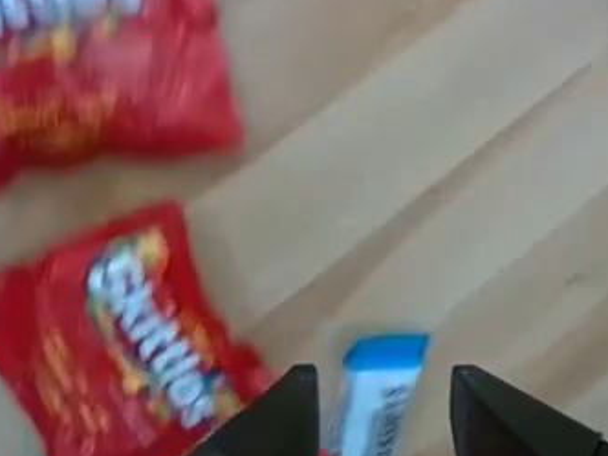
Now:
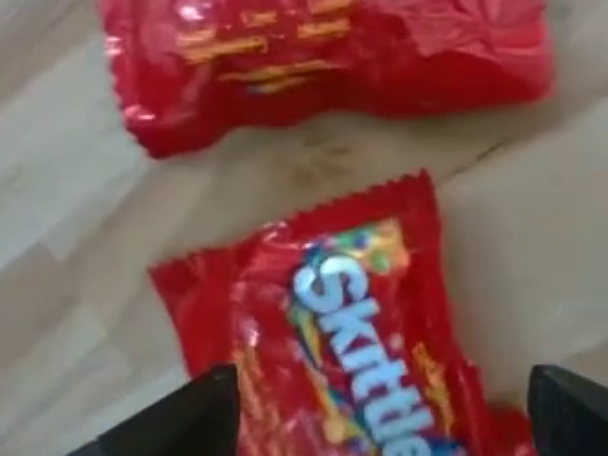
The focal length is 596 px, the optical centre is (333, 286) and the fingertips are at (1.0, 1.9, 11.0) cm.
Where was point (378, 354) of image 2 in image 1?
[155, 322]
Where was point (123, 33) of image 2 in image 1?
out of view
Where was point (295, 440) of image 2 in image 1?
[101, 400]
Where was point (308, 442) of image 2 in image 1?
[111, 398]
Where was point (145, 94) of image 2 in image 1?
out of view
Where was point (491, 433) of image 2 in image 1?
[239, 361]
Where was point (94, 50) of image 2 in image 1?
out of view
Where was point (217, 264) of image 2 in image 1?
[17, 276]
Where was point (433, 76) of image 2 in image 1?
[169, 134]
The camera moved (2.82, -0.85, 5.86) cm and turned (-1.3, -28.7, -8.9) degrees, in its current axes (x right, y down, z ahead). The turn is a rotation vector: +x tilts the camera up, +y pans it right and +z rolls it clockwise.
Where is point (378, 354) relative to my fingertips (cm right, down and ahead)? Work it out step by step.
In image 1: (155, 322)
Lens distortion: small
With the camera's turn undone = (155, 322) rotated by (1.3, 28.7, 8.9) degrees = (457, 304)
Shift in x = 457 - 378 = 79 px
Pixels from centre = 457 - 333 = 124 px
Depth = (focal length * move right - pixels from centre * move ahead) / shift = (596 * 2.82 - 124 * 5.86) / 79 = (1680.72 - 726.64) / 79 = 954.08 / 79 = 12.1 cm
Right of the camera = (x - centre x) * depth / focal length = (378 - 333) * 12.1 / 596 = 0.9 cm
Down from the camera = (y - centre y) * depth / focal length = (354 - 286) * 12.1 / 596 = 1.4 cm
Offset = (right, down, depth) - fingertips = (0.9, 1.4, 12.1) - (1.0, 1.9, 11.0) = (-0.1, -0.5, 1.1) cm
Between the fingers? maybe
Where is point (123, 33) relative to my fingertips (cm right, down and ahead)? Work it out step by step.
In image 1: out of view, so can't triangulate
Depth by eye ≈ 11.1 cm
Right of the camera = (x - centre x) * depth / focal length = (123 - 333) * 11.1 / 596 = -3.9 cm
Down from the camera = (y - centre y) * depth / focal length = (33 - 286) * 11.1 / 596 = -4.7 cm
Offset = (right, down, depth) - fingertips = (-3.9, -4.7, 11.1) - (1.0, 1.9, 11.0) = (-4.9, -6.6, 0.1) cm
Between the fingers? no
